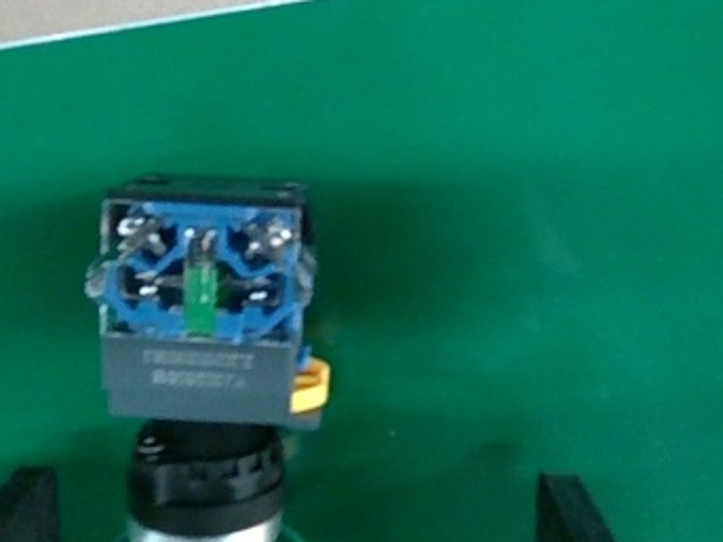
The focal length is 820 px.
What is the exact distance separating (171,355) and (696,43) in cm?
11.1

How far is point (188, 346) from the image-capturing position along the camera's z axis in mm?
142

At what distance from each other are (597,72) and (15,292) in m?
0.121

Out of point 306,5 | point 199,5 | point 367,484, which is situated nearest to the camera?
point 306,5

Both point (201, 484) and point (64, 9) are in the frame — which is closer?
point (201, 484)

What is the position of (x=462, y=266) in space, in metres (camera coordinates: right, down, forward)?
(0.020, -0.001, 0.159)

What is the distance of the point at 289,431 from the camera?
0.550ft

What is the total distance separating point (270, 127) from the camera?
0.503ft

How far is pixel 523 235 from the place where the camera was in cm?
15.7

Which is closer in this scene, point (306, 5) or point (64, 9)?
point (306, 5)

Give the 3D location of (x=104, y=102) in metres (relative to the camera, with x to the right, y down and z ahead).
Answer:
(-0.049, -0.032, 0.153)

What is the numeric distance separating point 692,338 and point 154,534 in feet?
0.355

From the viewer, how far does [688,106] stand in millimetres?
151

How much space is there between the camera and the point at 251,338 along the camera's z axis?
141mm

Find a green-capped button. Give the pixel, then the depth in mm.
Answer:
(201, 300), 139 mm

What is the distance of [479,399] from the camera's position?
0.542 ft

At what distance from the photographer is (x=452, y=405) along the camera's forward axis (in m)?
0.166
